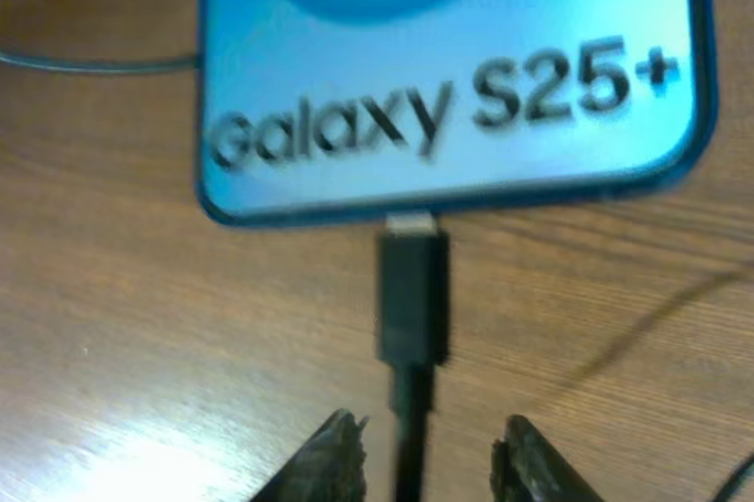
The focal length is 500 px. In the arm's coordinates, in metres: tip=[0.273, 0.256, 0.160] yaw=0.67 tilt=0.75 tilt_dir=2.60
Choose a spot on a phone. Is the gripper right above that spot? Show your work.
Phone: pixel (425, 96)
Going straight down, the gripper lands at: (539, 408)
Error right in the picture ≈ 0.012 m (as if seen from straight overhead; perspective puts the point's pixel left of the landing spot)
Error up in the picture ≈ 0.046 m
Picture right, in the arm's axes = (cos(yaw), sin(yaw)) = (cos(0.67), sin(0.67)) = (0.784, 0.621)
Picture up, in the arm's axes = (-sin(yaw), cos(yaw)) = (-0.621, 0.784)
Move = error right * picture right + error up * picture up = 0.012 * (0.784, 0.621) + 0.046 * (-0.621, 0.784) = (-0.019, 0.044) m
Goal = tip + move = (0.273, 0.256) + (-0.019, 0.044) = (0.254, 0.300) m
Distance to move = sqrt((-0.019)^2 + 0.044^2) = 0.048 m
Lined up (within 0.02 m)? 0.048 >= 0.02, so no
